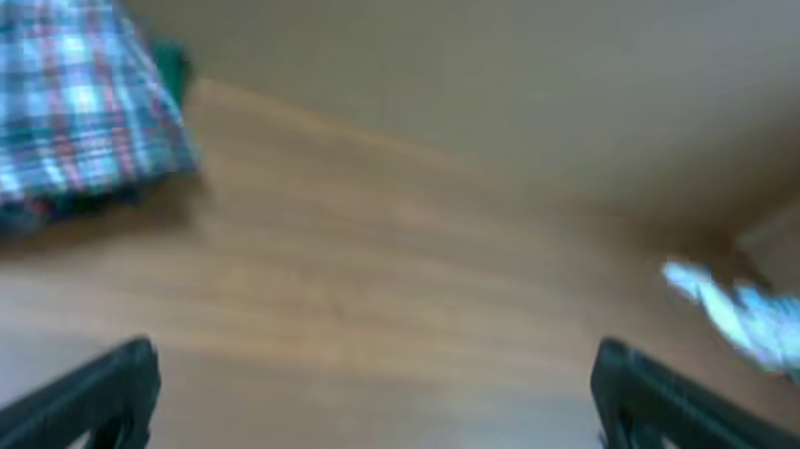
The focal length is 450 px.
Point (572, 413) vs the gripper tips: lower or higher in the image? Lower.
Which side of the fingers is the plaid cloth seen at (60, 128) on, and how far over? Left 9.2 inches.
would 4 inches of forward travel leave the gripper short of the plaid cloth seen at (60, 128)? Yes.
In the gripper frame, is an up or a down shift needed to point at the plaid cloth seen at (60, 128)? Down.
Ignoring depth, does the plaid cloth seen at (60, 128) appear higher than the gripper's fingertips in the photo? Yes.
